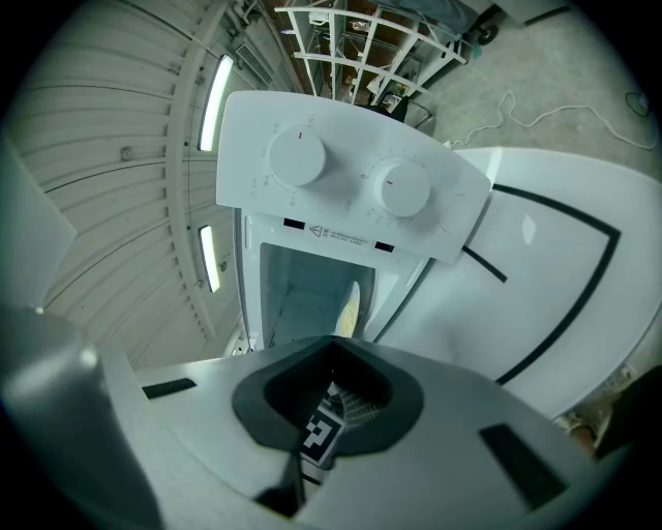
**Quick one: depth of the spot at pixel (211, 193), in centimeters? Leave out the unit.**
195.7

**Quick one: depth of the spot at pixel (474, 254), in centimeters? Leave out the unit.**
12.4

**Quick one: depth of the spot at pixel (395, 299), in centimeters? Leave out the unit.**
20.1

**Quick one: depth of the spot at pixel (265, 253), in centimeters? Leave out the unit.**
18.2

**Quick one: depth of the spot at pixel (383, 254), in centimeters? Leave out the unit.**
16.8

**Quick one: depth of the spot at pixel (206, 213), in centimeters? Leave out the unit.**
199.3

